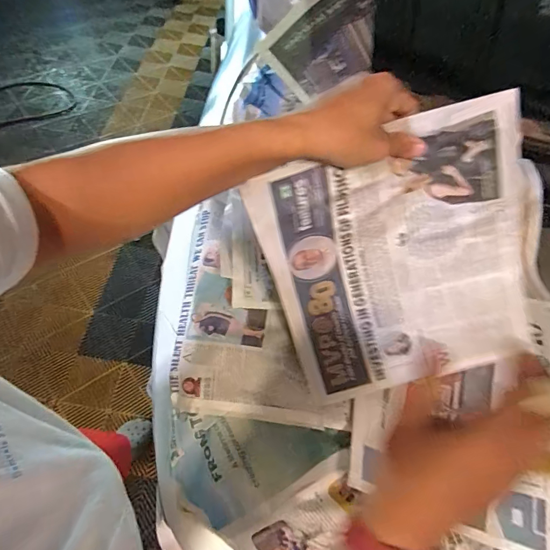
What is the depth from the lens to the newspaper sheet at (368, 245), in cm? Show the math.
Edge pixels: (241, 199), (520, 119)
Real size across the line of sight ≈ 33.0 cm
Size in pixels = √((520 - 241)² + (199 - 119)²) = 290 px
Focal length ≈ 400 px
Distance from the camera = focal length · real size / size in pixels = 400 · 33.0 / 290 = 45.5 cm
